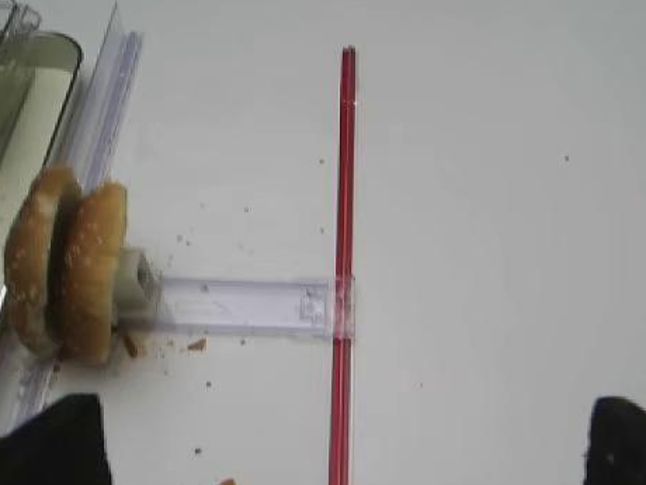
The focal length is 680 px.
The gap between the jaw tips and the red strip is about 25 centimetres.
